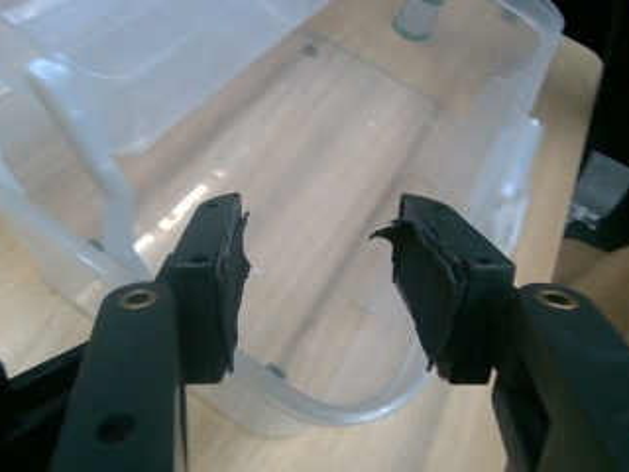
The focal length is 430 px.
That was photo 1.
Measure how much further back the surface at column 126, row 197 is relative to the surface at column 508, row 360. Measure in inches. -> 1.8 in.
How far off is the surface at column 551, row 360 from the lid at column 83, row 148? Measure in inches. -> 4.5 in.
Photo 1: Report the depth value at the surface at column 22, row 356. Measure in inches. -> 7.6 in.
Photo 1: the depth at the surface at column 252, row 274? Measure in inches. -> 9.7 in.
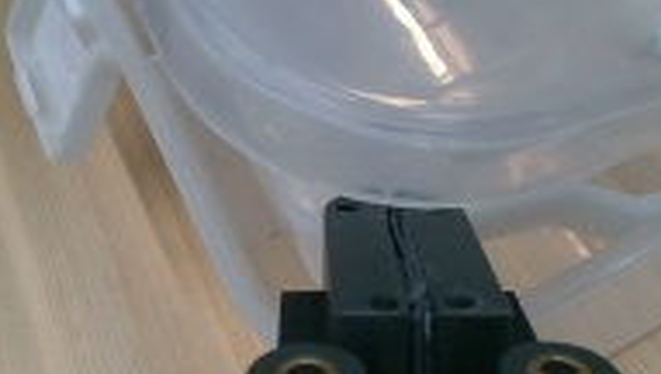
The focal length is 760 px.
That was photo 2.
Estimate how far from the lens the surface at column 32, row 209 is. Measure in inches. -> 11.4 in.
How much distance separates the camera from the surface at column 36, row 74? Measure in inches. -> 10.0 in.
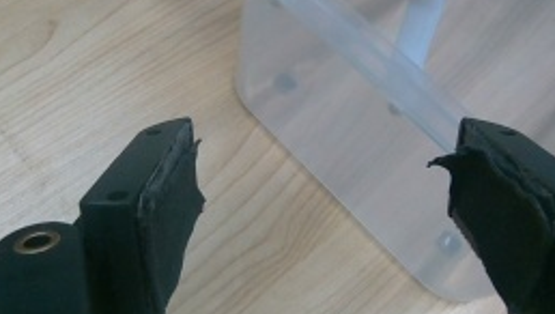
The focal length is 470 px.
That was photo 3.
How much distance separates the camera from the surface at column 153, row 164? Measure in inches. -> 3.4 in.
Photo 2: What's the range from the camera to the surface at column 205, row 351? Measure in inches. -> 9.8 in.
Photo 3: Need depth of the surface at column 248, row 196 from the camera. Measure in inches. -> 8.9 in.
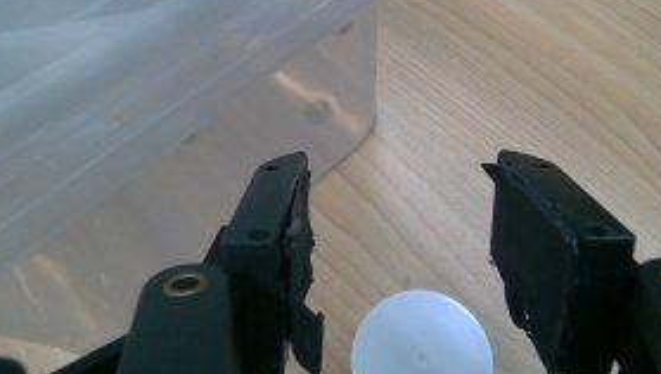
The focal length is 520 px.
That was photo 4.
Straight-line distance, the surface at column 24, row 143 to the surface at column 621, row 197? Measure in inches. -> 8.6 in.
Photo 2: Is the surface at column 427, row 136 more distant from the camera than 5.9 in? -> No.
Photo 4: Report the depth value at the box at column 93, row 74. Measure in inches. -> 4.6 in.
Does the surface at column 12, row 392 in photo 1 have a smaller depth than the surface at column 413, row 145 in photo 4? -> Yes.
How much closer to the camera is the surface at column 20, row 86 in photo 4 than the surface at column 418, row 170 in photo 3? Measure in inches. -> 2.5 in.
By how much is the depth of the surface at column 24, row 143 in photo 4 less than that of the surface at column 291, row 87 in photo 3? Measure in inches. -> 3.5 in.
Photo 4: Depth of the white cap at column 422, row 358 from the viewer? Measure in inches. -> 5.7 in.
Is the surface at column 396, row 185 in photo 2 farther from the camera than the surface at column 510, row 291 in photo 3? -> Yes.
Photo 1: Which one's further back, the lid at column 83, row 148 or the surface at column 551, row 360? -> The lid at column 83, row 148.
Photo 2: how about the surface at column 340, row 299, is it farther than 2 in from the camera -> Yes.
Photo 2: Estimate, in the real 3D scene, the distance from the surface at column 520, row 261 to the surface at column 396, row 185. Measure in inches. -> 5.9 in.
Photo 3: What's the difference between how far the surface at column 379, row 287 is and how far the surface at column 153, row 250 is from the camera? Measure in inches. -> 5.5 in.
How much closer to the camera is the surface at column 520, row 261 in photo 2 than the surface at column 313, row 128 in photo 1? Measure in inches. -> 2.8 in.
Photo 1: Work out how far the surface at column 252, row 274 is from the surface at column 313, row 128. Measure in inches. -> 5.2 in.
